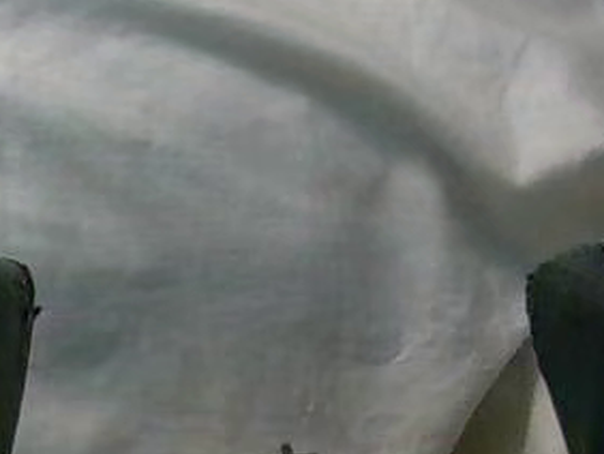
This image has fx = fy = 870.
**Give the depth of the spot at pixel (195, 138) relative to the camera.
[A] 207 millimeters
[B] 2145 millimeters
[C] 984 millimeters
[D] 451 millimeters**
[A]

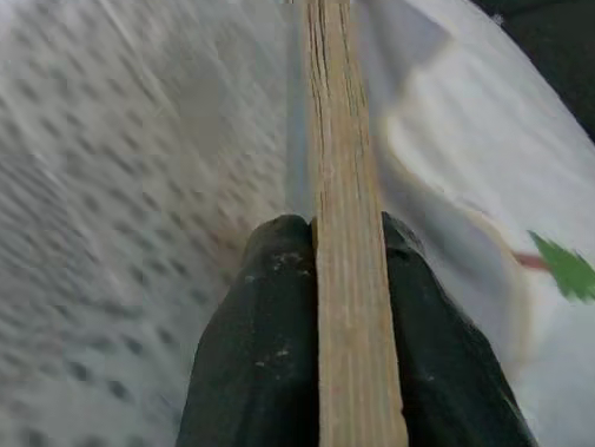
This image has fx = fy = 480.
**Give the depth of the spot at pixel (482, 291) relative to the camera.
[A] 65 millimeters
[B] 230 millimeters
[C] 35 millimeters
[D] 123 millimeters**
[B]

